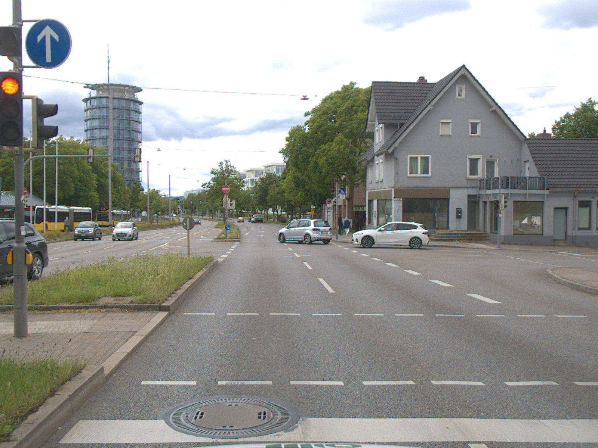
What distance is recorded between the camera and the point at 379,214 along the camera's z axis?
5045 centimetres

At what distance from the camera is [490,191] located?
42147 mm

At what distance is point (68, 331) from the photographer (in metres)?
7.95

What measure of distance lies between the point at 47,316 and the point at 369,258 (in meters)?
16.9

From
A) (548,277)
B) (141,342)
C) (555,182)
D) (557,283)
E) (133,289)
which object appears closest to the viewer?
(141,342)

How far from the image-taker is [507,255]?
102 ft

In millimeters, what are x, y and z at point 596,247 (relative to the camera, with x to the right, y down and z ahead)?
(19313, 1449, 39727)

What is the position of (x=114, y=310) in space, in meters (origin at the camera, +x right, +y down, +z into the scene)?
(-2.95, 1.32, 9.56)

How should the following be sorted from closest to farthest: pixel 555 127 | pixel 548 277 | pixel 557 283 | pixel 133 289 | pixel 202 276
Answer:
1. pixel 133 289
2. pixel 202 276
3. pixel 557 283
4. pixel 548 277
5. pixel 555 127

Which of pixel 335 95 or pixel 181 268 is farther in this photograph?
pixel 335 95

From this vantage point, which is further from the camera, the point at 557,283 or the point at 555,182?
the point at 555,182

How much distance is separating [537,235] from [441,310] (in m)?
32.9

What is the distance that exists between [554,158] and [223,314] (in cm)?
3818

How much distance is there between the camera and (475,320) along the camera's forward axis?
9.57 meters

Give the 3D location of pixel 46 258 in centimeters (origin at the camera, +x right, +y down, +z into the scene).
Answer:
(-639, 83, 1511)

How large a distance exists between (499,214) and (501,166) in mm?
8129

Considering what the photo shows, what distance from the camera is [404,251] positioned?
30808 millimetres

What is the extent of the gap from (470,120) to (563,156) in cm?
679

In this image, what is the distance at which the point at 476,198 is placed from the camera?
1757 inches

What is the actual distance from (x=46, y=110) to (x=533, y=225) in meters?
38.2

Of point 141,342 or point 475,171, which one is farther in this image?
point 475,171

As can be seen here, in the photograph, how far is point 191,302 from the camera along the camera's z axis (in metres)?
11.1

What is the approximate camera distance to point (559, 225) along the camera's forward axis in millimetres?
40904
